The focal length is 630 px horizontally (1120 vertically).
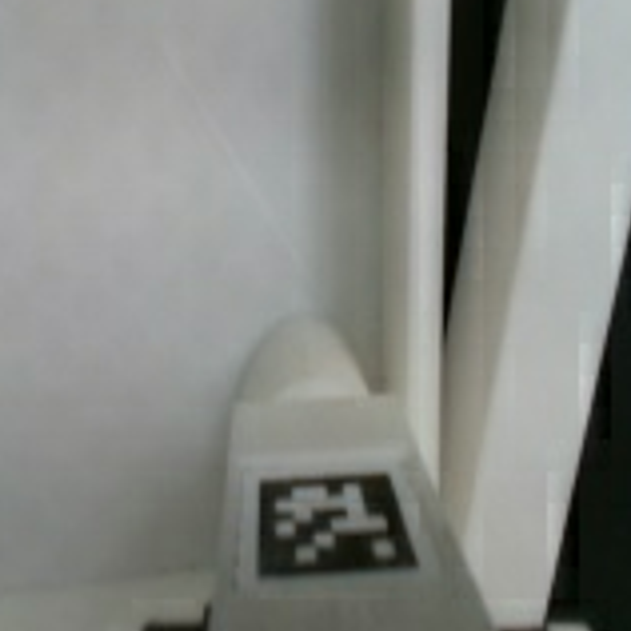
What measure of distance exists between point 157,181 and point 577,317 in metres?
0.092

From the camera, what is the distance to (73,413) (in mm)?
151

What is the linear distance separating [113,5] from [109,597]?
0.265ft

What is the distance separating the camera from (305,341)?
14.5cm

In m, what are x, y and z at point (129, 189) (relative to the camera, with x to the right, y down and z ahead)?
(-0.043, -0.016, 0.144)

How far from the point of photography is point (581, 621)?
17.2 cm

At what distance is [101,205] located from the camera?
14.4 cm

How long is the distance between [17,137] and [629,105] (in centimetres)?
12.7

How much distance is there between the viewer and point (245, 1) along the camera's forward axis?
0.459 feet

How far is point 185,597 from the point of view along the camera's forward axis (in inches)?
6.21

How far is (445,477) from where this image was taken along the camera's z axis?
0.142 metres

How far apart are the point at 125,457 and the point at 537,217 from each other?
9.9cm

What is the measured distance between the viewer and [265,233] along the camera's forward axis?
148 millimetres

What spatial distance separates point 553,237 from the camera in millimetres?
124

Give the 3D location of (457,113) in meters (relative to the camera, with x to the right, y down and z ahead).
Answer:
(0.033, -0.026, 0.148)

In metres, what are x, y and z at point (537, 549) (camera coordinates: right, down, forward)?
(0.047, 0.028, 0.135)

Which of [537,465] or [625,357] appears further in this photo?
[625,357]

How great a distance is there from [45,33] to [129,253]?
32 mm

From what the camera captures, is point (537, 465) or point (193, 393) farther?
point (193, 393)
